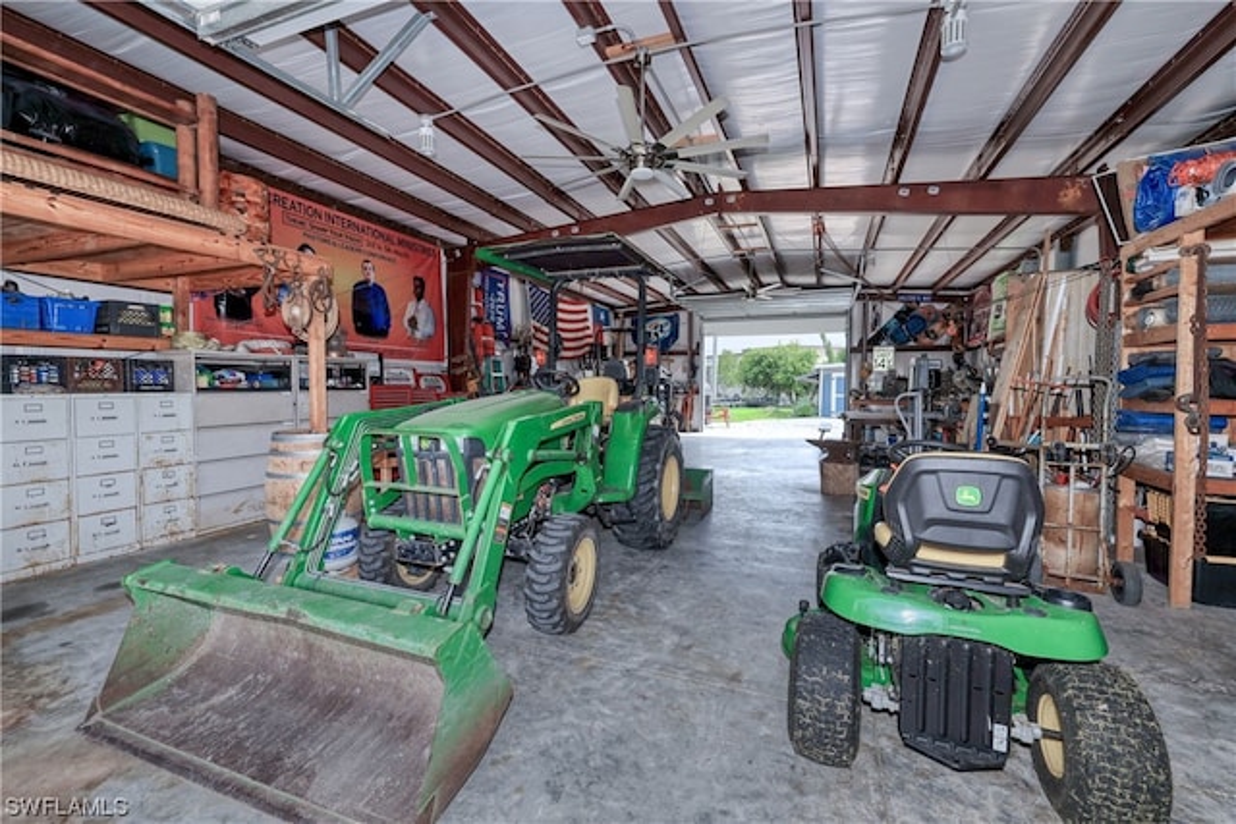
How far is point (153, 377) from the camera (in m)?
4.117
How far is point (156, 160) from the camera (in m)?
3.822
